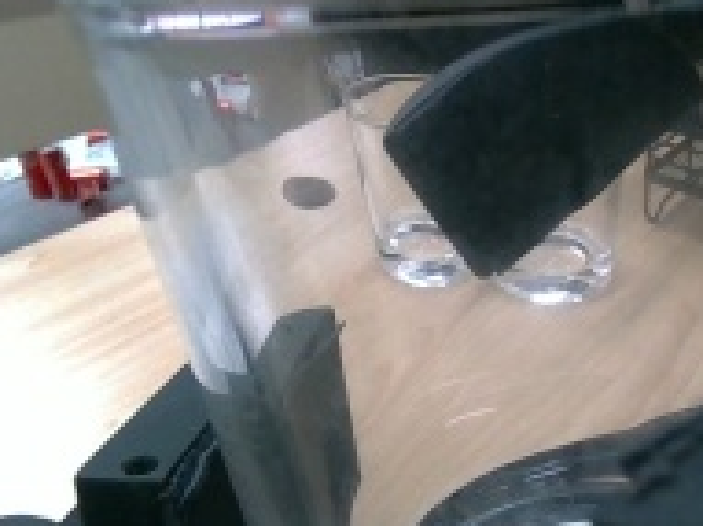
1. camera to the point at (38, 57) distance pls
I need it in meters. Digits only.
1.68
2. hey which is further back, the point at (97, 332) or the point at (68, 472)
point at (97, 332)
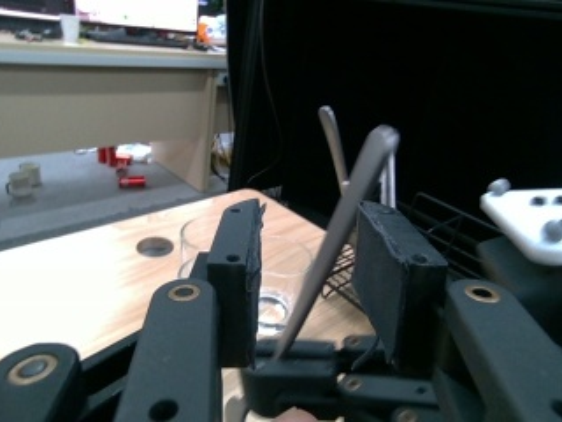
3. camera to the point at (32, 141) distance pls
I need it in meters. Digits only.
1.45
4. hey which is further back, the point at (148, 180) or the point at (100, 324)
point at (148, 180)
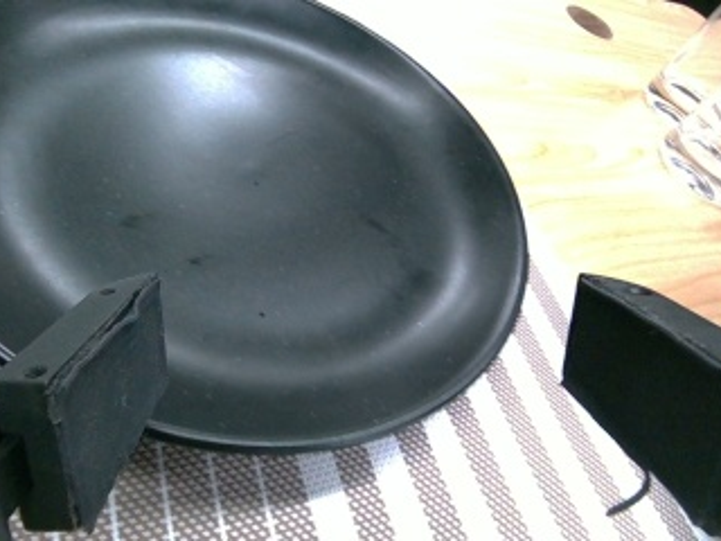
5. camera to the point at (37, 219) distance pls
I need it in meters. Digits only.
0.14
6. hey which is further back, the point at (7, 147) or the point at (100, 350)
point at (7, 147)
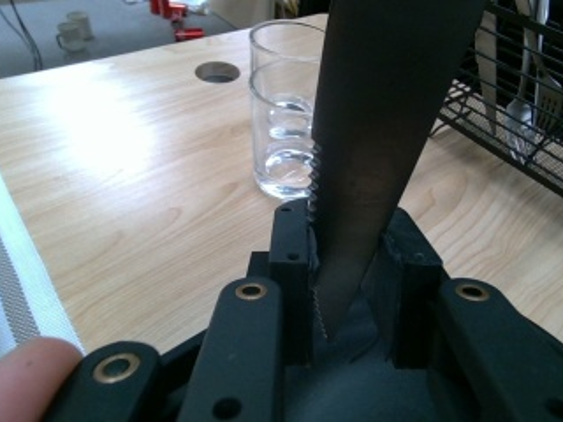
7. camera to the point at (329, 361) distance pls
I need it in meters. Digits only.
0.20
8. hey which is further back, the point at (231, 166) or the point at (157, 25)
point at (157, 25)
